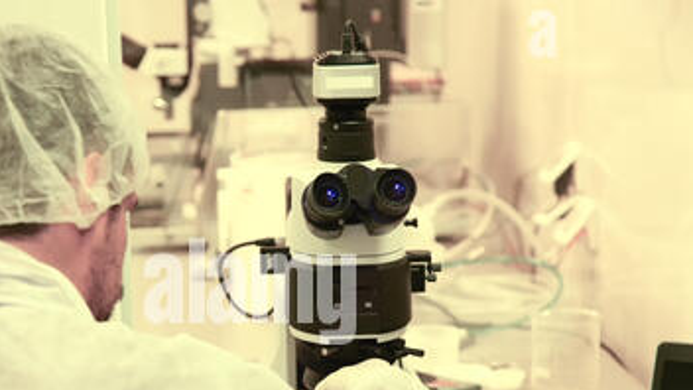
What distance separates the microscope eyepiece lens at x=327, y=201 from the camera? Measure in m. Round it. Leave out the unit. 2.0
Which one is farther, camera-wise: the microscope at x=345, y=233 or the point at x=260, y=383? microscope at x=345, y=233
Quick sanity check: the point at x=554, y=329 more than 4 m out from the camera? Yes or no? no
